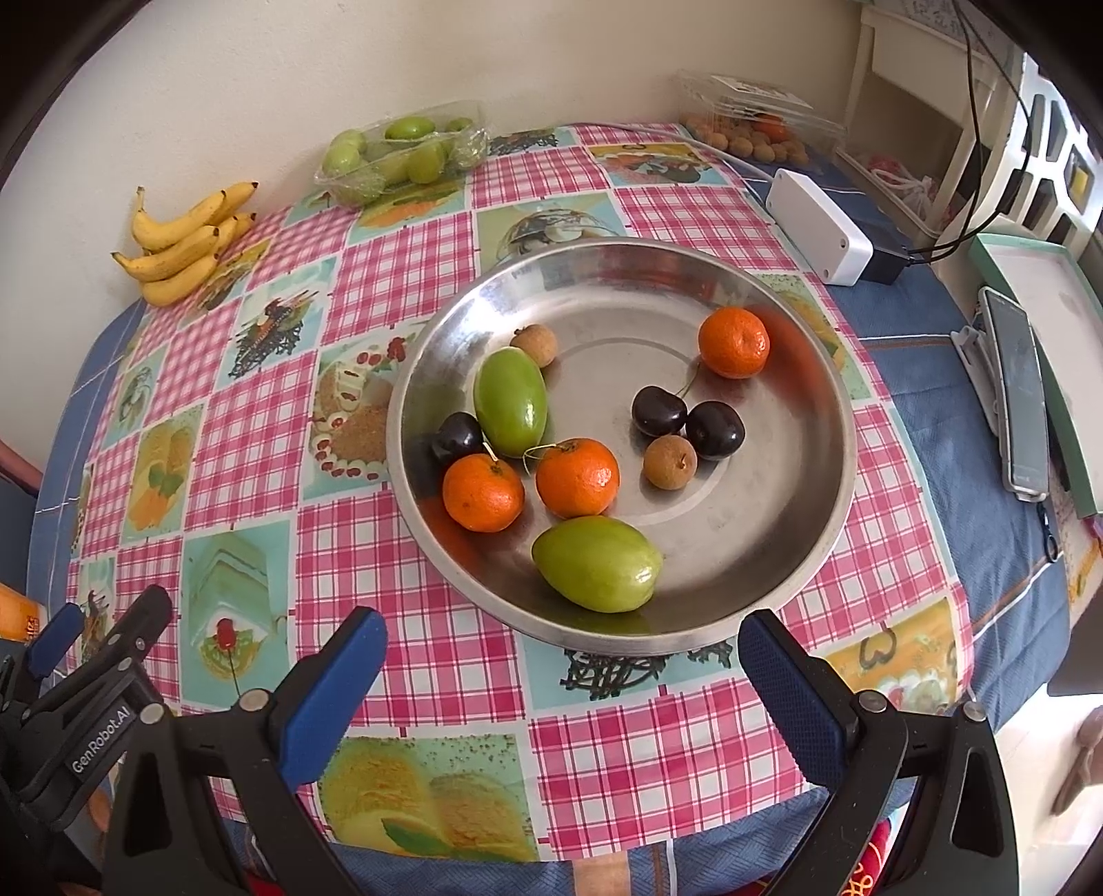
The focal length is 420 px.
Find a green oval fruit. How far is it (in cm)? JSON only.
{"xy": [599, 561], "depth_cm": 16.2}
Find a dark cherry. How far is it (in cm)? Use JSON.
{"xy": [714, 427], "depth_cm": 19.1}
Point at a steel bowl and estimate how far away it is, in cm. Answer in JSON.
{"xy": [752, 527], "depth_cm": 19.3}
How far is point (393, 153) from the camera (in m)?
0.302
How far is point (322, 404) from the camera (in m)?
0.247
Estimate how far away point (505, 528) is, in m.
0.203
